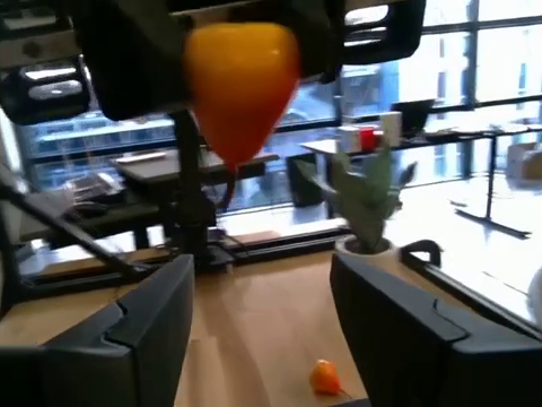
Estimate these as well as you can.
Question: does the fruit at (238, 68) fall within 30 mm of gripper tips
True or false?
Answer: False

